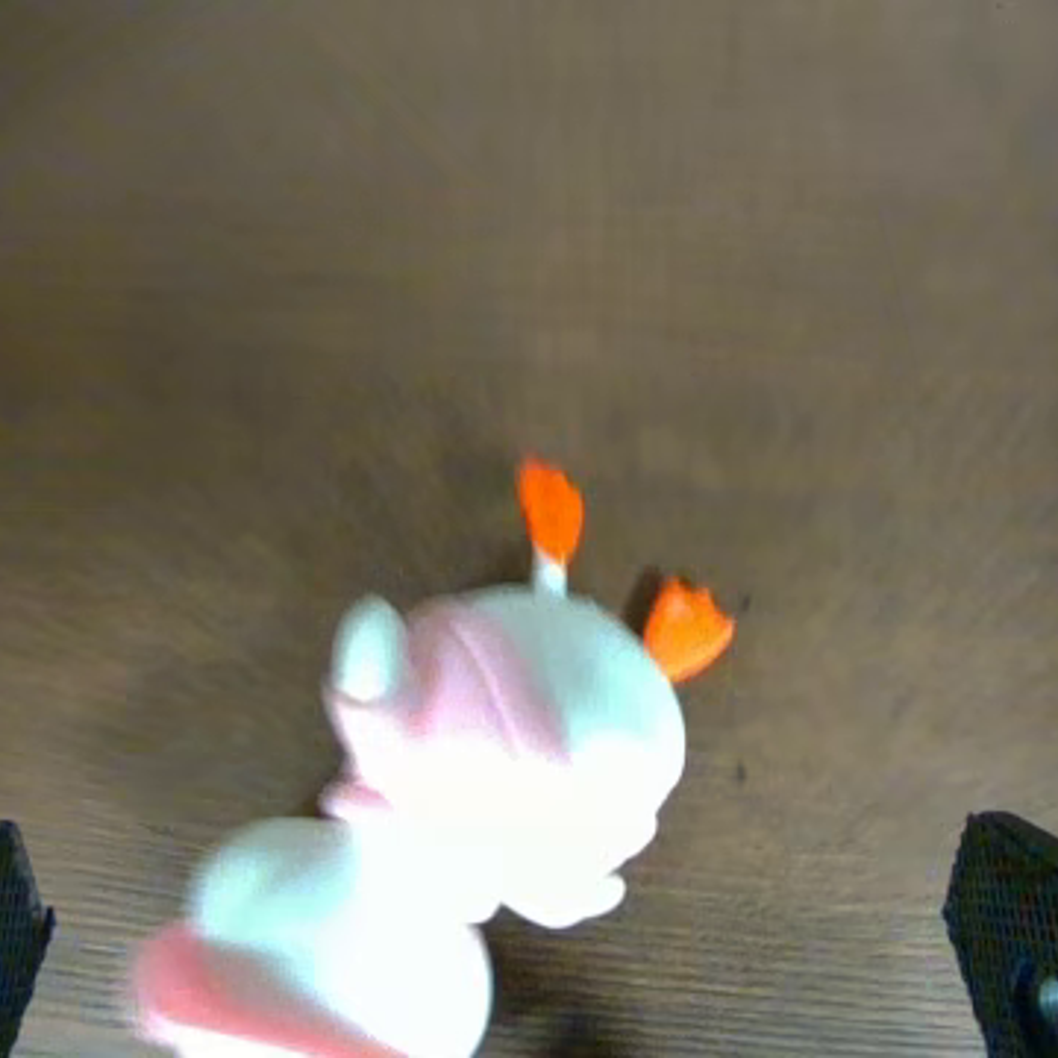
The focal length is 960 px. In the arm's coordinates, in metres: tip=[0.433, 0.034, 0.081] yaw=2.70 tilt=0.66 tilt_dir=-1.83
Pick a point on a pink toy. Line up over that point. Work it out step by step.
Pink toy: at (498, 692)
Where the gripper would land: (544, 814)
Offset right in the image ≈ -0.008 m
Offset up in the image ≈ 0.019 m
Image right, in the arm's axes = (cos(yaw), sin(yaw)) = (cos(2.70), sin(2.70)) = (-0.904, 0.427)
Image up, in the arm's axes = (-sin(yaw), cos(yaw)) = (-0.427, -0.904)
Move = offset right · image right + offset up · image up = -0.008 · (-0.904, 0.427) + 0.019 · (-0.427, -0.904) = (-0.001, -0.021) m
Target = tip + move = (0.433, 0.034) + (-0.001, -0.021) = (0.432, 0.013) m
Length of the move = √((-0.001)² + (-0.021)²) = 0.021 m
Already lined up (within 0.02 m)? 0.021 ≥ 0.02, so no
